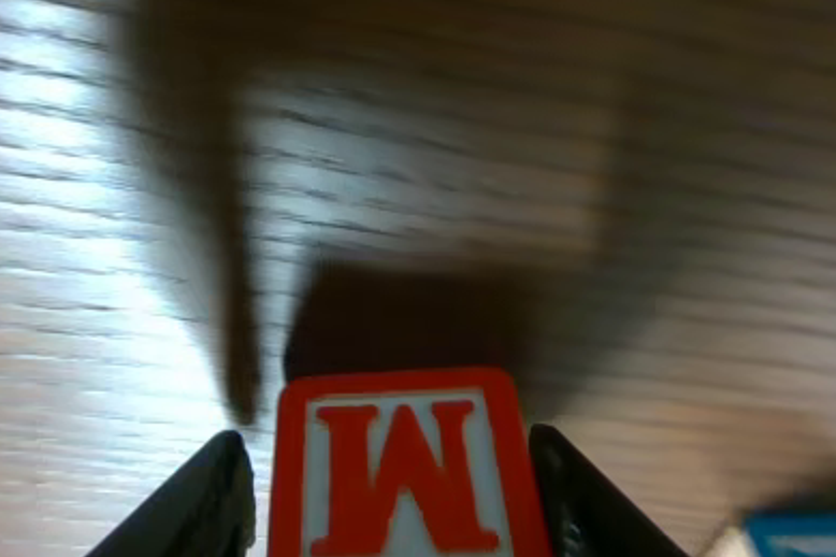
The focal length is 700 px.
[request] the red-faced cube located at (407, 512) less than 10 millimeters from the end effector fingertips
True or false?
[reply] False.
